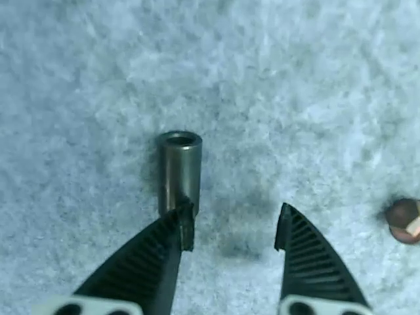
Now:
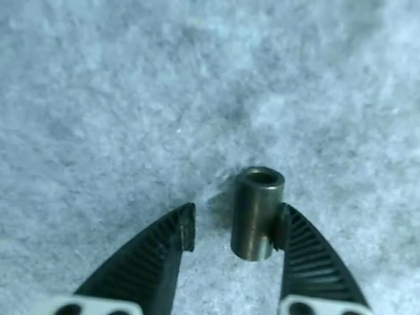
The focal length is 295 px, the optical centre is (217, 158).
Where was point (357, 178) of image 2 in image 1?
[251, 139]
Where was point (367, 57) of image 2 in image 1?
[243, 18]
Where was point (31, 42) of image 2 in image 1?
out of view
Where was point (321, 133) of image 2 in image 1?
[210, 94]
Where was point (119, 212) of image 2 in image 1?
[34, 169]
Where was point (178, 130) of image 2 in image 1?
[76, 90]
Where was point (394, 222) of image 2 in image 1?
[291, 183]
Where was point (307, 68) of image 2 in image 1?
[186, 28]
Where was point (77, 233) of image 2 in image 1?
[0, 190]
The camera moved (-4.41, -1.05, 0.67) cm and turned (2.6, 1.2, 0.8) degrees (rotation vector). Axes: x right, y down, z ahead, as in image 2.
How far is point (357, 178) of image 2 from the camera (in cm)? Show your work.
Match in image 1: (251, 139)
Lens distortion: small
Corrected for the turn = (251, 139) rotated by (-2.6, -1.2, -0.8) degrees = (245, 152)
Shift in x = 245 - 357 = -112 px
Pixels from centre = 245 - 217 = 28 px
Depth = (focal length × move right - pixels from centre × move ahead) / shift = (295 × (-4.41) - 28 × 0.67) / (-112) = (-1300.95 - 18.76) / (-112) = -1319.71 / (-112) = 11.8 cm
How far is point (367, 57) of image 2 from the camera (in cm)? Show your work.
Match in image 1: (243, 18)
Lens distortion: small
Corrected for the turn = (243, 18) rotated by (-2.6, -1.2, -0.8) degrees = (235, 34)
Shift in x = 235 - 367 = -132 px
Pixels from centre = 235 - 217 = 18 px
Depth = (focal length × move right - pixels from centre × move ahead) / shift = (295 × (-4.41) - 18 × 0.67) / (-132) = (-1300.95 - 12.06) / (-132) = -1313.01 / (-132) = 9.9 cm
